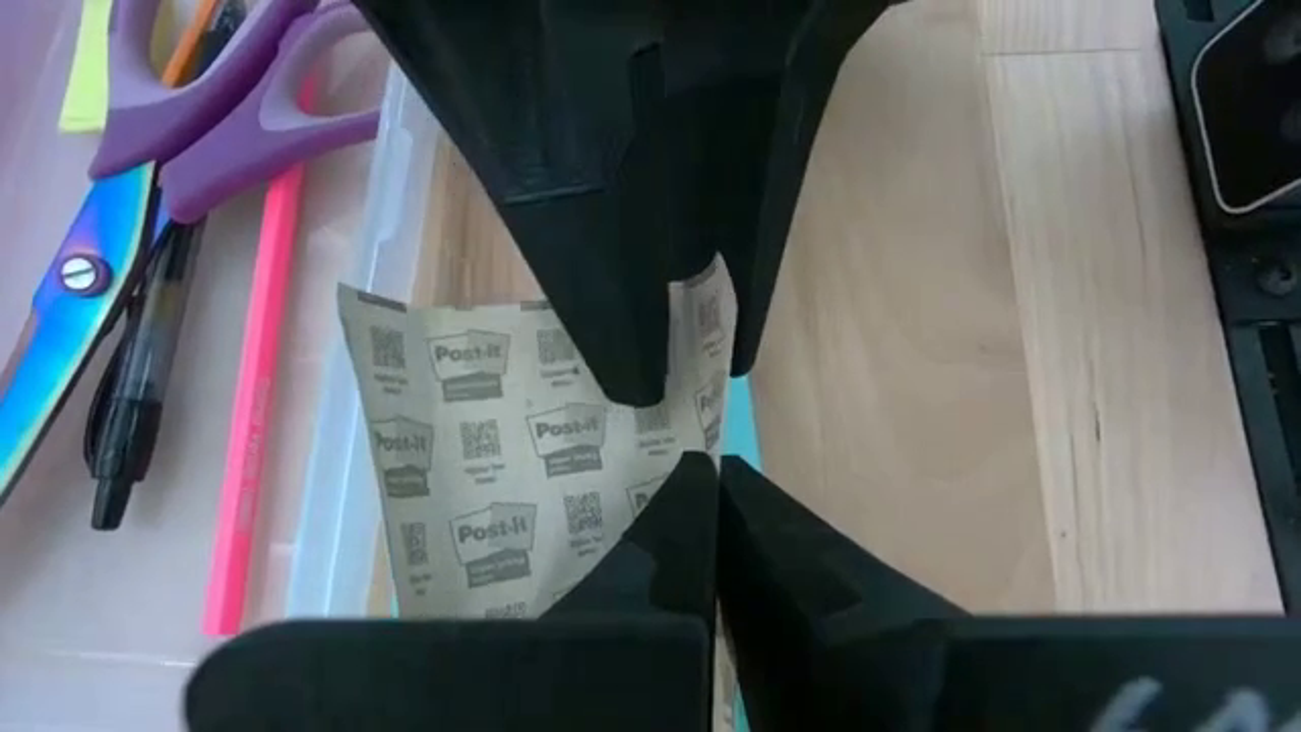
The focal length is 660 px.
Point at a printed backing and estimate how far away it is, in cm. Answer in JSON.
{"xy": [488, 489], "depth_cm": 11.3}
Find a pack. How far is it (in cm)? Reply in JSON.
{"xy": [700, 440], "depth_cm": 11.5}
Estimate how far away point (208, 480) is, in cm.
15.3
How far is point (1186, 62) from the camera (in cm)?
16.1
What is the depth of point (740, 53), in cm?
10.5
